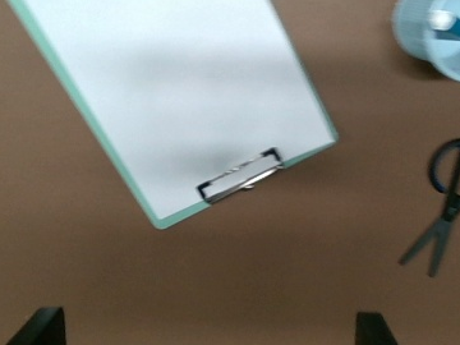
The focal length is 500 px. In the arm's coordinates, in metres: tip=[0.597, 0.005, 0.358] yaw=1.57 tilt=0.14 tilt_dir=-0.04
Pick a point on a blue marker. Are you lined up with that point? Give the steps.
Blue marker: at (447, 23)
Going straight down, the gripper lands at: (234, 113)
Offset right in the image ≈ 0.181 m
Offset up in the image ≈ 0.089 m
Image right, in the arm's axes = (cos(yaw), sin(yaw)) = (cos(1.57), sin(1.57)) = (0.001, 1.000)
Image up, in the arm's axes = (-sin(yaw), cos(yaw)) = (-1.000, 0.001)
Move = offset right × image right + offset up × image up = 0.181 × (0.001, 1.000) + 0.089 × (-1.000, 0.001) = (-0.089, 0.181) m
Target = tip + move = (0.597, 0.005) + (-0.089, 0.181) = (0.508, 0.186) m
Length of the move = √((-0.089)² + 0.181²) = 0.202 m
Lined up (within 0.02 m)? 0.202 ≥ 0.02, so no
